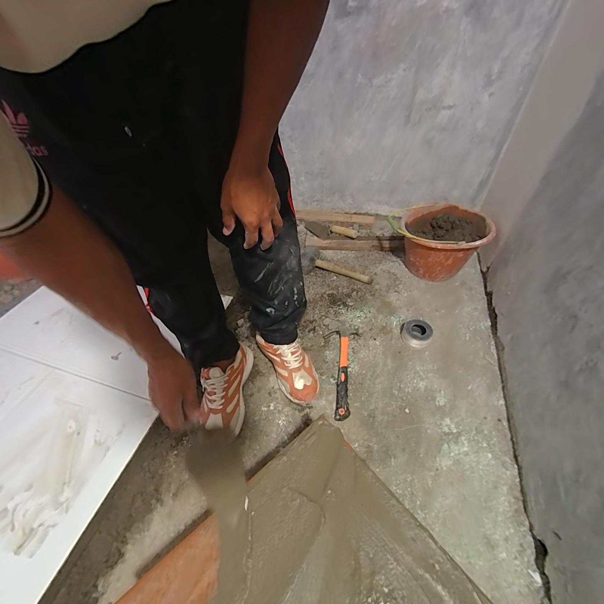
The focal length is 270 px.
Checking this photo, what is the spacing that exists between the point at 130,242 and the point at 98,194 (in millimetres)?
79

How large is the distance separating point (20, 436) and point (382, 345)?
3.284 ft

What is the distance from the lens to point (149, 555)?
21.68 inches

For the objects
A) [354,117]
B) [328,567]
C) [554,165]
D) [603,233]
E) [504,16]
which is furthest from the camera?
[354,117]

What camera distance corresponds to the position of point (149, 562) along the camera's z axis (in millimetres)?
539

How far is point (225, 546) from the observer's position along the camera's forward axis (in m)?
0.393

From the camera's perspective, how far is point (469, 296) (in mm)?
942

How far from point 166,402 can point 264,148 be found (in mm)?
442

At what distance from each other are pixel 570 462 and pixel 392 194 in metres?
1.121

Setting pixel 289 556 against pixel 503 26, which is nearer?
pixel 289 556

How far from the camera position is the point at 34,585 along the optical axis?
497mm

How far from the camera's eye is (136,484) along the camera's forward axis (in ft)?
2.058

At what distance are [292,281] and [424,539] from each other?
524 mm

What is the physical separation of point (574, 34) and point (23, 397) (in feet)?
5.715

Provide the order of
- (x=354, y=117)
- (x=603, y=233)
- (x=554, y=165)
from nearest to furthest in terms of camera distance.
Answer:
(x=603, y=233) < (x=554, y=165) < (x=354, y=117)

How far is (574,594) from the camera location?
1.361ft

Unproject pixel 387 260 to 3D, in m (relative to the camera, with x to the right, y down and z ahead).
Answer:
(0.355, -0.172, 1.116)

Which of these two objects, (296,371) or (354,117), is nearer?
(296,371)

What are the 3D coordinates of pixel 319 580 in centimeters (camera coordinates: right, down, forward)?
(2.4, 37.4, 36.2)

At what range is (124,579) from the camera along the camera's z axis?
528 mm

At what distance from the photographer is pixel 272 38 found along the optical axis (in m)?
0.335

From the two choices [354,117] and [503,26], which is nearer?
[503,26]

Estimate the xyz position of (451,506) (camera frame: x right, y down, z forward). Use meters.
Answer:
(0.312, 0.428, 0.563)
